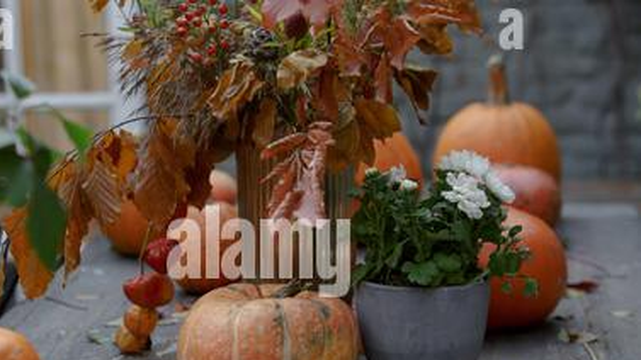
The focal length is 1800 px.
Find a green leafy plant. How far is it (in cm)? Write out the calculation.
Pixel: (437, 226)
Opposite edges: (352, 230), (521, 228)
Apparent size = sqrt((521 - 352)^2 + (230 - 228)^2) = 169 px
Physical size ≈ 16.8 cm
Distance from the camera = focal length * physical size / apparent size = 1800 * 16.8 / 169 = 178.9 cm
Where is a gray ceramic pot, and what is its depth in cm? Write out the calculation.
Pixel: (422, 337)
Opposite edges: (363, 338), (483, 335)
Apparent size = sqrt((483 - 363)^2 + (338 - 335)^2) = 120 px
Physical size ≈ 12.1 cm
Distance from the camera = focal length * physical size / apparent size = 1800 * 12.1 / 120 = 181.5 cm
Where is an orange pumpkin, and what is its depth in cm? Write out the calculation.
Pixel: (267, 348)
Opposite edges: (179, 348), (357, 347)
Apparent size = sqrt((357 - 179)^2 + (348 - 347)^2) = 178 px
Physical size ≈ 17.4 cm
Distance from the camera = focal length * physical size / apparent size = 1800 * 17.4 / 178 = 176.0 cm
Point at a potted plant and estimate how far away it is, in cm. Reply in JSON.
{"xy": [431, 274], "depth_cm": 176.7}
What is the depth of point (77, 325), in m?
2.113
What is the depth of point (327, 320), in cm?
176.8
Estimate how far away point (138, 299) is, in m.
1.960
